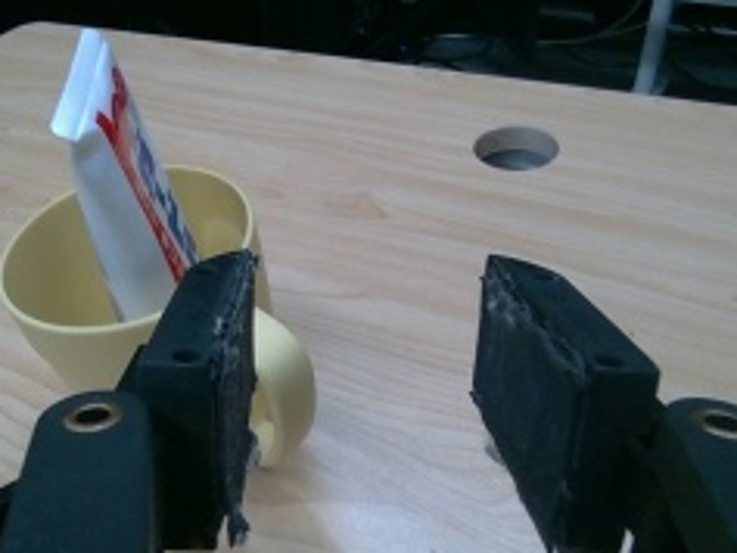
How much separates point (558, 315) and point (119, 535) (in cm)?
5.8

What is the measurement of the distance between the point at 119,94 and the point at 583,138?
308 millimetres

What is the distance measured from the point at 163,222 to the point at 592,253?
0.22 metres

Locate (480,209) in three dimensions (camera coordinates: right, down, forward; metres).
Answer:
(0.060, -0.036, 0.376)

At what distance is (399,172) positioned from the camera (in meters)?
0.41

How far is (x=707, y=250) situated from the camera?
13.28 inches

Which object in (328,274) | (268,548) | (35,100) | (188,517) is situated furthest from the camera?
(35,100)

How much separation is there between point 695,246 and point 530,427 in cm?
28.9

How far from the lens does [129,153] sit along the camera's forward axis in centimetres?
18.3

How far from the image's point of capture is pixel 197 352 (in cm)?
7.4

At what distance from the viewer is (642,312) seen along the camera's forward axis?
31.1cm

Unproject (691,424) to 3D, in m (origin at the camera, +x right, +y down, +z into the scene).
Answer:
(0.032, 0.015, 0.071)

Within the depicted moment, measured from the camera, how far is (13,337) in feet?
1.09

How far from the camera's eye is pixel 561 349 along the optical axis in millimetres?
81

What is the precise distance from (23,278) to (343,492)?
0.459ft

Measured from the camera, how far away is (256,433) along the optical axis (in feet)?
0.80

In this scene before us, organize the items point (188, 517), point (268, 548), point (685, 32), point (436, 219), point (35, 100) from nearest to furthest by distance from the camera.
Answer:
point (188, 517), point (268, 548), point (436, 219), point (35, 100), point (685, 32)

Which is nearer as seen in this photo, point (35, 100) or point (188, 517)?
point (188, 517)

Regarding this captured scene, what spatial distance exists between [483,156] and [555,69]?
1.50m

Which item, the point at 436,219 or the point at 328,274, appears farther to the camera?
the point at 436,219

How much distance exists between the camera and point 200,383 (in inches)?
2.83

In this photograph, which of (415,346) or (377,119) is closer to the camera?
(415,346)

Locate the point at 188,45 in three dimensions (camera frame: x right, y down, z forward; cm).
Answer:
(-15.9, -20.4, 58.7)
